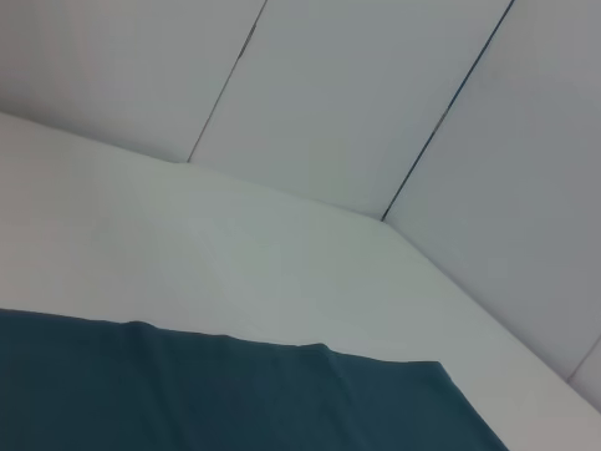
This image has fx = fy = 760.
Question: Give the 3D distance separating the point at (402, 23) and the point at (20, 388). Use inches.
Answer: 30.5 inches

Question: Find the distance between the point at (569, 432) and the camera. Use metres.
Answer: 0.828 metres

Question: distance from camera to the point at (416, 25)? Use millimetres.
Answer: 1061 millimetres

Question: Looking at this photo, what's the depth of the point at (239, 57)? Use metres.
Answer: 0.944 metres

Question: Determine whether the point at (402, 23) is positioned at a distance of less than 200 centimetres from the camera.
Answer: yes

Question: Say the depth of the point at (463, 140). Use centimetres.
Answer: 115.0 centimetres

